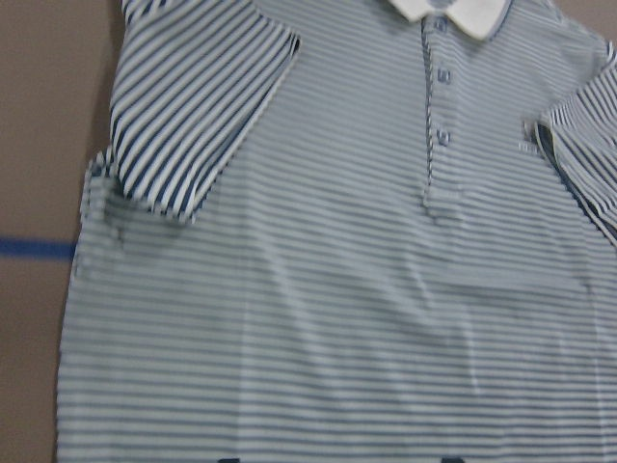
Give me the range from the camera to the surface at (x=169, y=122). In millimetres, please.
Measured from the camera, the surface at (x=169, y=122) is 264 millimetres away.

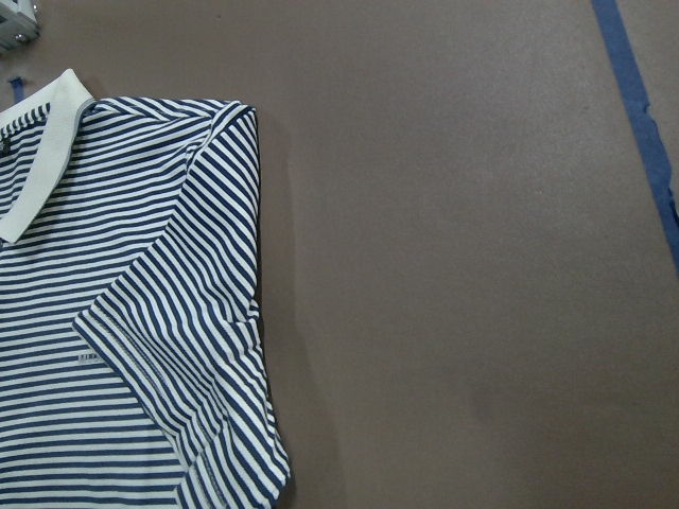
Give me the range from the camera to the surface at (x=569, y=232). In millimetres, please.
Measured from the camera, the surface at (x=569, y=232) is 223 millimetres away.

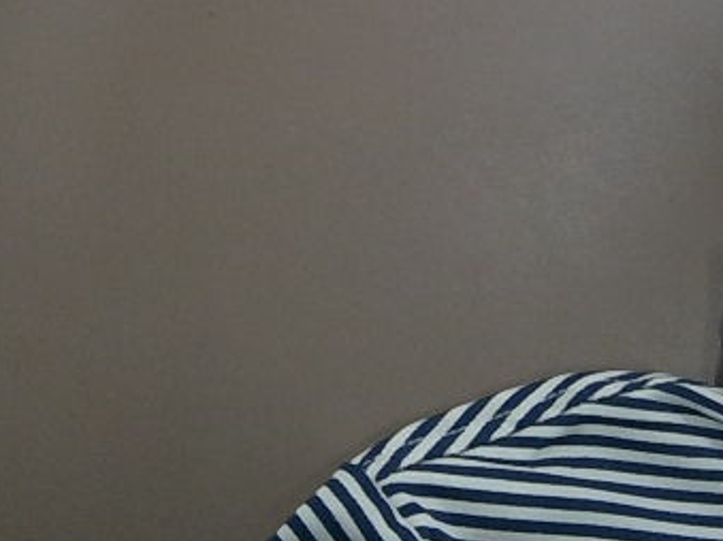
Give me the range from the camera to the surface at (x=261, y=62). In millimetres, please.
Measured from the camera, the surface at (x=261, y=62) is 309 millimetres away.

